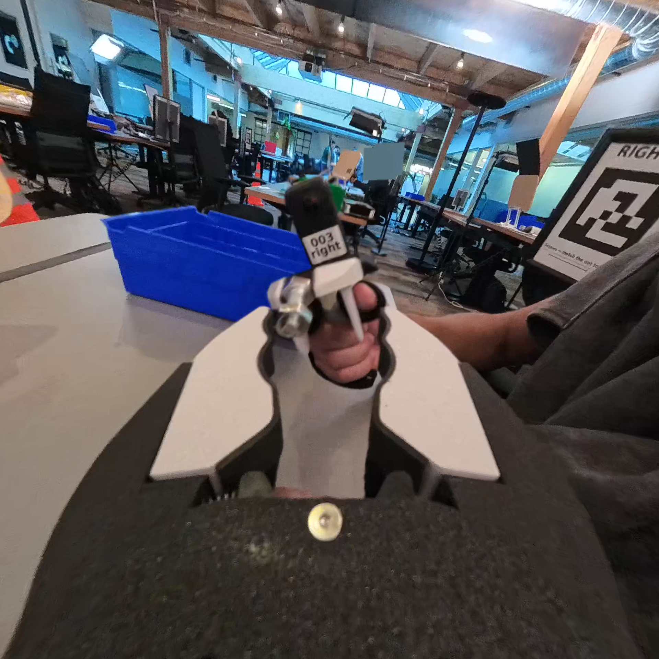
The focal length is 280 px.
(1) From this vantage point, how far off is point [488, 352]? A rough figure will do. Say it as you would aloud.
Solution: Forty-two centimetres.
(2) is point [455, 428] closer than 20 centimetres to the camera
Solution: Yes.
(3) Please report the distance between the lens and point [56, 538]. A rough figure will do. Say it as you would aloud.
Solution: Five centimetres.
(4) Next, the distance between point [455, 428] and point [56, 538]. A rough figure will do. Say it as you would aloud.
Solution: Eight centimetres.
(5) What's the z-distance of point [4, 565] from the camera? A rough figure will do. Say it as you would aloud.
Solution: Fifteen centimetres.
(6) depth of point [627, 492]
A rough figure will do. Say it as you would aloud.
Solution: Eighteen centimetres.
